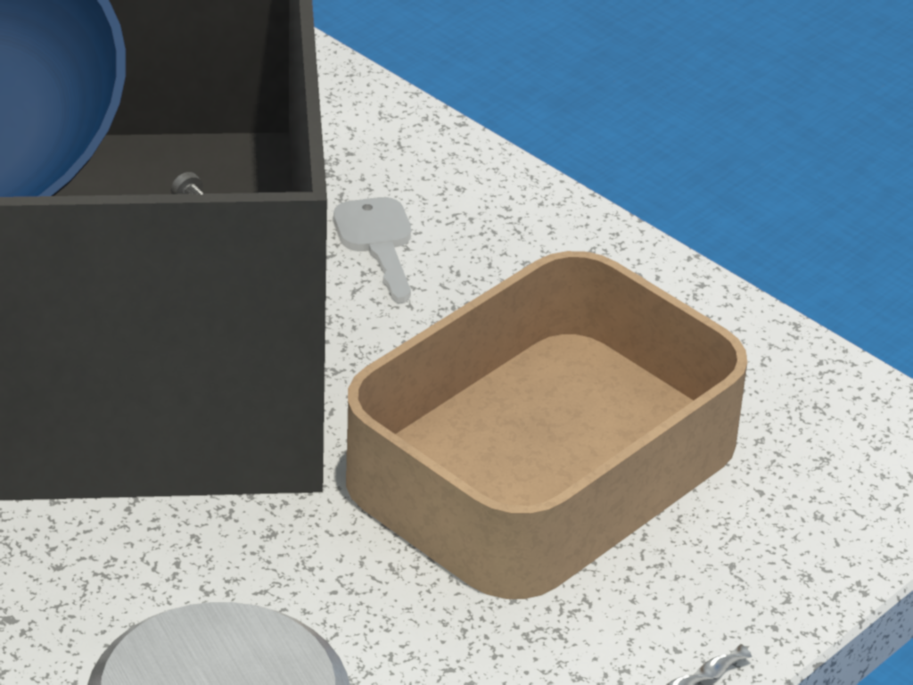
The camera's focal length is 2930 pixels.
What's the range from the camera to the key at <377, 236>? Tell me briefly.
Answer: Estimated at 1057 millimetres.
depth from camera for the tray at <543, 422>
Tell me briefly.
Answer: Looks like 984 millimetres.
Kindly provide the distance between the spot at <337, 285> and the key at <377, 236>. Tell me briefly.
Answer: About 28 millimetres, straight-line.
